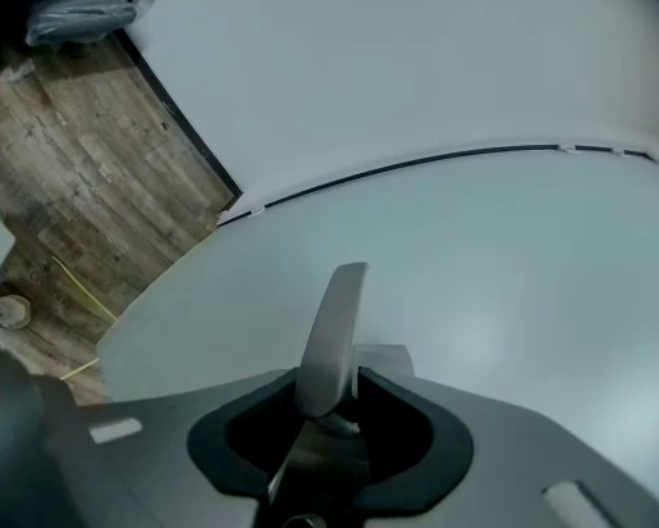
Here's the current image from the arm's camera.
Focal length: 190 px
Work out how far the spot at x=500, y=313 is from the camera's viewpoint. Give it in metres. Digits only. 0.244
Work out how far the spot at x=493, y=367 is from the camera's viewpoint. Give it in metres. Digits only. 0.203
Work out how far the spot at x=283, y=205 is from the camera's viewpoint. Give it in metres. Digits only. 0.797
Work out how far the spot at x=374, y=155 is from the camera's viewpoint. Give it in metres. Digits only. 0.700
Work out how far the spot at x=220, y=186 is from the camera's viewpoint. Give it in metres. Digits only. 1.029
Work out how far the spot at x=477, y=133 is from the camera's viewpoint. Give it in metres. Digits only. 0.529
